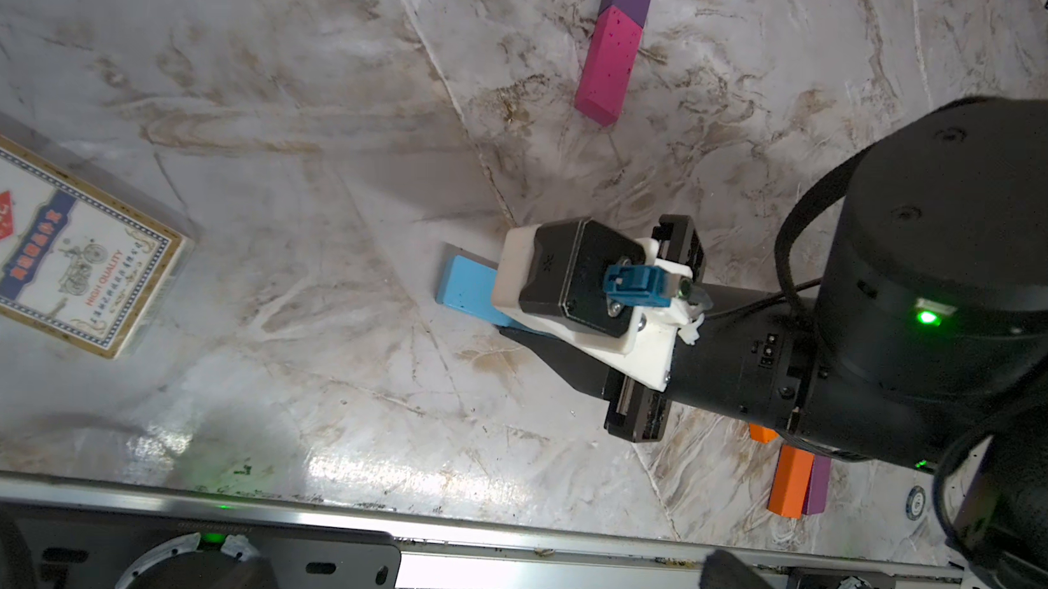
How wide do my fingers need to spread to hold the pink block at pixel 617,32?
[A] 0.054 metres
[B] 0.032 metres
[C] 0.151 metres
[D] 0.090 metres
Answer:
B
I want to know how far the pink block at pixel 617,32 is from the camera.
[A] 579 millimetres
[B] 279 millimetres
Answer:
B
